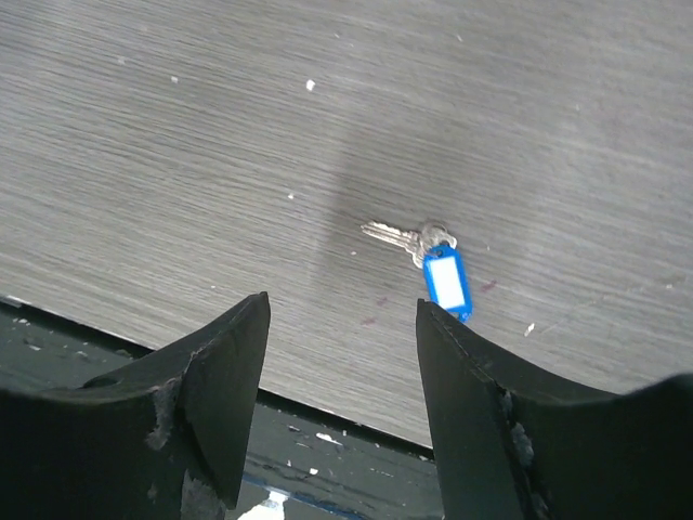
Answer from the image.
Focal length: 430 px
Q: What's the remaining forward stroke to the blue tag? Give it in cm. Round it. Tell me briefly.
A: Estimated 7 cm.
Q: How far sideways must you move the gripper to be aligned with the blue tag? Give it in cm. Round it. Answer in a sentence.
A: My estimate is 6 cm to the right.
